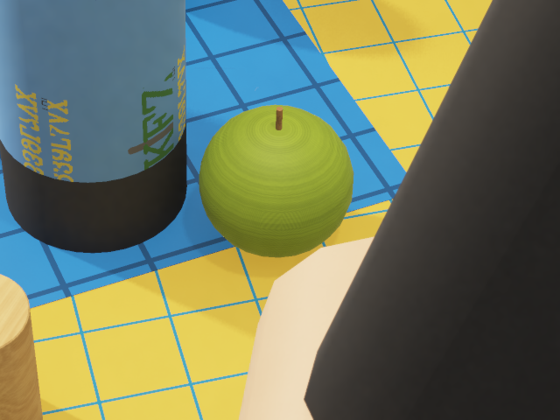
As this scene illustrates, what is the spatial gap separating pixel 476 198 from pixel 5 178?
0.411 metres

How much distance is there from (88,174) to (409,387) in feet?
1.115

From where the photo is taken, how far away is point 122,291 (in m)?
0.630

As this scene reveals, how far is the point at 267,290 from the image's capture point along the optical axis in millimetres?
633

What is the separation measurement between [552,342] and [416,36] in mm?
493

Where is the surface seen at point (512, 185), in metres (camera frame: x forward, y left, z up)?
(0.253, -0.037, 0.004)

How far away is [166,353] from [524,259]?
0.363 m

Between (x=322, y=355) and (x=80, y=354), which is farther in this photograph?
(x=80, y=354)

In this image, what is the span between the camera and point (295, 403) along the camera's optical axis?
12.89 inches

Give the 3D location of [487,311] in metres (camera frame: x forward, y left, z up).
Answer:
(0.269, -0.035, -0.017)

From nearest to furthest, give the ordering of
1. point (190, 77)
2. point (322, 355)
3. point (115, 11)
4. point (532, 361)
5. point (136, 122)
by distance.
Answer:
point (532, 361) → point (322, 355) → point (115, 11) → point (136, 122) → point (190, 77)

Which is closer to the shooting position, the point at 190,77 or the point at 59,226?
the point at 59,226

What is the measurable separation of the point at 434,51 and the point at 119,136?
0.199m

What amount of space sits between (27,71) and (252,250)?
0.115 metres

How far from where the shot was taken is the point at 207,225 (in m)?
0.657

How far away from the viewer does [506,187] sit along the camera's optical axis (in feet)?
0.835

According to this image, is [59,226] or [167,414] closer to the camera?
[167,414]

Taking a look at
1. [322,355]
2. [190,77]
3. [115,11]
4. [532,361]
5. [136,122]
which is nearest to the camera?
[532,361]

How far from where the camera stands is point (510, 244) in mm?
258

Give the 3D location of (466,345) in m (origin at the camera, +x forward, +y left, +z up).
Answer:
(0.276, -0.032, -0.023)

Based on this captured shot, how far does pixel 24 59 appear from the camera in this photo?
578 mm

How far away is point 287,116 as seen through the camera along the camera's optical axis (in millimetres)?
622

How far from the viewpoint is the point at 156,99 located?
60.1 centimetres
